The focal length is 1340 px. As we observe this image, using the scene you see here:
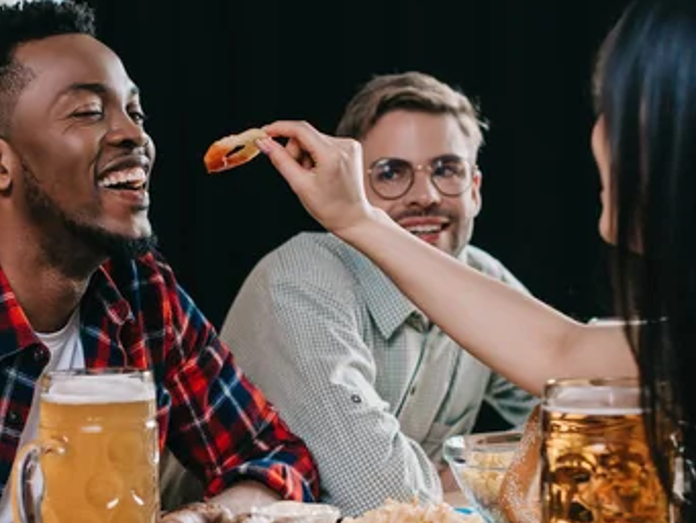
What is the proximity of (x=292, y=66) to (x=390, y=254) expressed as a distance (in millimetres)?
3231

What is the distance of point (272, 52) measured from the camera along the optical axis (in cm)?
484

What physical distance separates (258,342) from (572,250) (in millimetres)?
1919

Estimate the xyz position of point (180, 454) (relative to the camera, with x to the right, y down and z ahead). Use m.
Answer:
(-0.29, 0.33, 2.27)

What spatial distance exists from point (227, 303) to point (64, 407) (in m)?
3.61

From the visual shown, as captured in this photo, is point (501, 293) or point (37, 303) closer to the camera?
point (501, 293)

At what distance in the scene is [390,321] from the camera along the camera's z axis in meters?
2.73

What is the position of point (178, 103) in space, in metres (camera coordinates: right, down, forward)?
(-0.64, -0.60, 5.05)

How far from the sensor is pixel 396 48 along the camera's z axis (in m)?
4.57

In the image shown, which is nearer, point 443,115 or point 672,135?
point 672,135

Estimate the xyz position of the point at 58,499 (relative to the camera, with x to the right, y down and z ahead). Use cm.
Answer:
(-31, 26, 142)

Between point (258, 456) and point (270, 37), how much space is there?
284cm

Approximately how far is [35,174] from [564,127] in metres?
2.48

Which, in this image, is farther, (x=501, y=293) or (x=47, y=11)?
(x=47, y=11)

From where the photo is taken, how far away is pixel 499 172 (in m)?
4.39

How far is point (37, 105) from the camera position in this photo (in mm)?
2113

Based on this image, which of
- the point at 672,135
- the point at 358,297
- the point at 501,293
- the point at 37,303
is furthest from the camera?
the point at 358,297

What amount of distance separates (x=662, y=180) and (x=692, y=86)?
8 cm

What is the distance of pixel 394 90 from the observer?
116 inches

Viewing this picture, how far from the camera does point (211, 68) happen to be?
16.3 feet

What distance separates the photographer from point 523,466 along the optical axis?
1632 millimetres

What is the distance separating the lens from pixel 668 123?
3.93ft

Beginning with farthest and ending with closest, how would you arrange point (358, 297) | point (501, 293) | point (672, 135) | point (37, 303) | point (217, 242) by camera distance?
1. point (217, 242)
2. point (358, 297)
3. point (37, 303)
4. point (501, 293)
5. point (672, 135)
